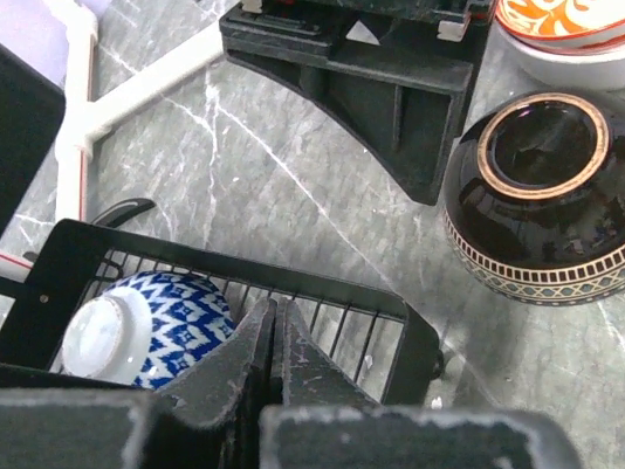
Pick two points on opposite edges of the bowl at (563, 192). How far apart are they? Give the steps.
True span ≈ 9.7 cm
Opposite edges: (563, 91), (563, 304)
Span in the image = 304 − 91 = 213 px
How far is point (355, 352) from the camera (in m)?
0.292
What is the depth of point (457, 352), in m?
0.264
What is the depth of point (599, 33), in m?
0.219
